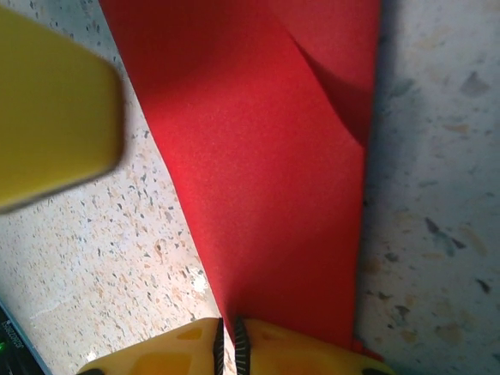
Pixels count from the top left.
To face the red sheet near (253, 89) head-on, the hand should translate 0.4 cm to the right and 6.4 cm up.
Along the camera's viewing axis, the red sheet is 6.7 cm out.
